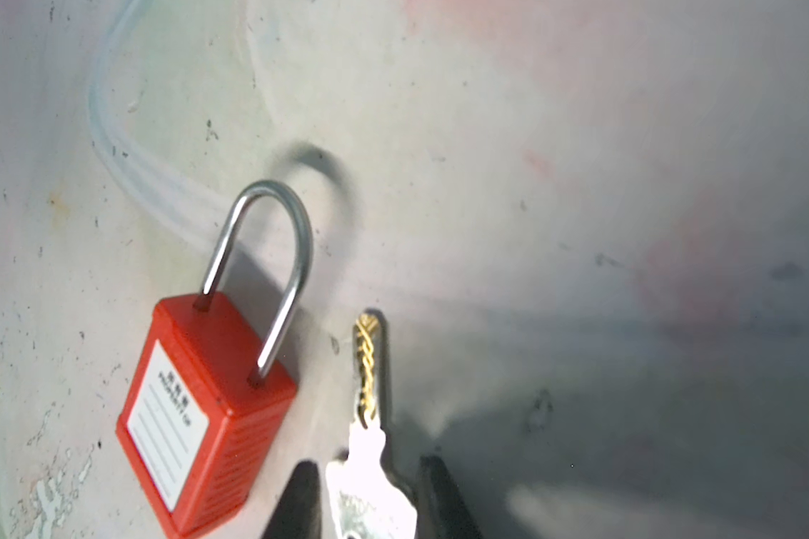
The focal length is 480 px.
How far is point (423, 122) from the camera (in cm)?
10.0
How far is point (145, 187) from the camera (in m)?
0.17
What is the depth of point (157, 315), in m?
0.12
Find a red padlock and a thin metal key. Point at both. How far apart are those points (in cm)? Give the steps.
Red padlock: pixel (210, 395), depth: about 11.1 cm
Thin metal key: pixel (372, 508), depth: about 10.2 cm
Gap across the image: about 4.2 cm
Depth gap = 11.1 - 10.2 = 0.9 cm
Straight-line distance = sqrt(gap across the image^2 + depth gap^2) = sqrt(4.2^2 + 0.9^2) = 4.3 cm
